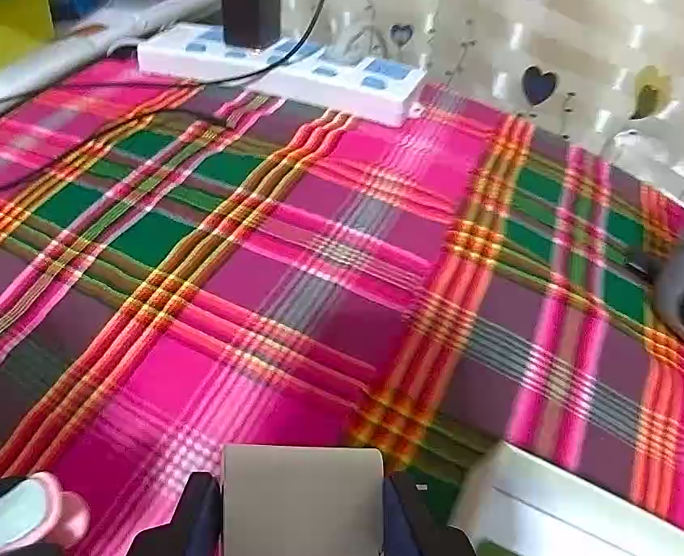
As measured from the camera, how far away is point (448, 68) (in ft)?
1.824

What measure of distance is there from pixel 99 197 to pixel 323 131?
6.44 inches

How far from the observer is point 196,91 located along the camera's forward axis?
0.392 meters

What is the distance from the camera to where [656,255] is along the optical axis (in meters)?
0.328

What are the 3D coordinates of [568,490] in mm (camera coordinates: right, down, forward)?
(90, 78, 166)

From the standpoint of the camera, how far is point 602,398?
0.234 metres

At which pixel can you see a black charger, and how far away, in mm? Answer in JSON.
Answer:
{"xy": [251, 11], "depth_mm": 372}

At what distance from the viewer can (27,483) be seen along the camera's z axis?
0.350 ft

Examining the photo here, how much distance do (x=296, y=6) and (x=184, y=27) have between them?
0.648 feet

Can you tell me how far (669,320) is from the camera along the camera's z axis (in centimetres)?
26.9

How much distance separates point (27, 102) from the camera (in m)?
0.386

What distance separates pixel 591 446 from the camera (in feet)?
0.704

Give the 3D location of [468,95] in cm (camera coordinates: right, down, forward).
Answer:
(14.9, -21.7, 54.5)

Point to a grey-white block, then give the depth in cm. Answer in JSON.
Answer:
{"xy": [303, 511], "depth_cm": 10.8}

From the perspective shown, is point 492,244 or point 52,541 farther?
point 492,244

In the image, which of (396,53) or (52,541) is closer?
(52,541)

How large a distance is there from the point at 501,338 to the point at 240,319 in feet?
0.441

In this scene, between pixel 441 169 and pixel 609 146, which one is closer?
pixel 441 169

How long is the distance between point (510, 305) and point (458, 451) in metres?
0.097
